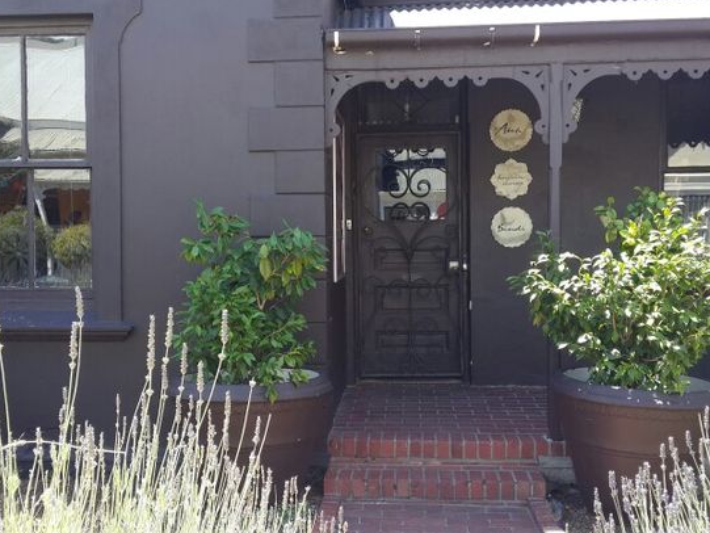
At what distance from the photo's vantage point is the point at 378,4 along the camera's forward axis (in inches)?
297

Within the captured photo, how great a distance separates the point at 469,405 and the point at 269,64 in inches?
115

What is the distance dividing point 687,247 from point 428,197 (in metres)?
3.04

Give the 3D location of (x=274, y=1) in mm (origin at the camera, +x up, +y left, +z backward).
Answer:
(1696, 514, -5824)

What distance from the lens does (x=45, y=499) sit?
2.68 m

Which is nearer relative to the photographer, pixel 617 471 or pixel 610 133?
pixel 617 471

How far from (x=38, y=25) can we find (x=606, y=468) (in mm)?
4512

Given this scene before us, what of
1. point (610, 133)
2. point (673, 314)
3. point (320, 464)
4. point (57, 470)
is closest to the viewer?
point (57, 470)

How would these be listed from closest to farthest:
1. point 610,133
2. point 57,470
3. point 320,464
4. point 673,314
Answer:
point 57,470
point 673,314
point 320,464
point 610,133

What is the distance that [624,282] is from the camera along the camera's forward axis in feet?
16.6

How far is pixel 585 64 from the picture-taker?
18.9ft

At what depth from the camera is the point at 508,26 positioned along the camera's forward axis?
18.4 ft

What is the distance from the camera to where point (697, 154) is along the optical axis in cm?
750

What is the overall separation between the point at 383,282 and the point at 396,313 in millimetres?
286

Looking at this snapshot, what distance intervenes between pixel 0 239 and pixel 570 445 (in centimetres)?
395

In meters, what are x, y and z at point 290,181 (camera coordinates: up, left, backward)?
(0.54, 0.41, -5.80)

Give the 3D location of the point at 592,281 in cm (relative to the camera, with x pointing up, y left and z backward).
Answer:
(-8, -133, -515)

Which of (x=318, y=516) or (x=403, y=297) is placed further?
(x=403, y=297)

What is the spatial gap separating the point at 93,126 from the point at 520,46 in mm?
2788

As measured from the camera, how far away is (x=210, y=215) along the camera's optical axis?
541 cm

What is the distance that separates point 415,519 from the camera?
5162mm

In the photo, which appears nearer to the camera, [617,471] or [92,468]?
[92,468]

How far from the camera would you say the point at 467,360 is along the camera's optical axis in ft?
25.3
